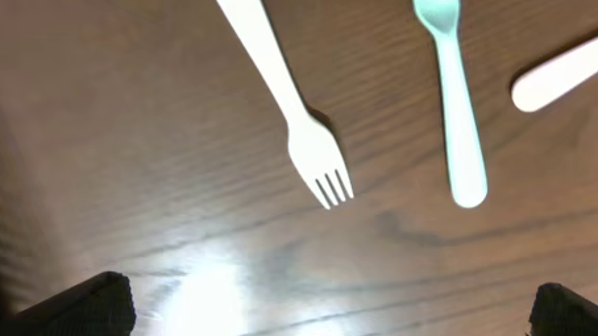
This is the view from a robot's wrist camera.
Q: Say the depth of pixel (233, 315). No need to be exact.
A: 27cm
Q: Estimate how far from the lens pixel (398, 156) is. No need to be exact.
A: 25cm
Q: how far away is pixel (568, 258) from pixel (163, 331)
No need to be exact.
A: 26cm
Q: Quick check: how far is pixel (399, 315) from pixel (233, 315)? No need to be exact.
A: 10cm
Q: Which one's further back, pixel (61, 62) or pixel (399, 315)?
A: pixel (399, 315)
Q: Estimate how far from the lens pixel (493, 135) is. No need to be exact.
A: 25cm
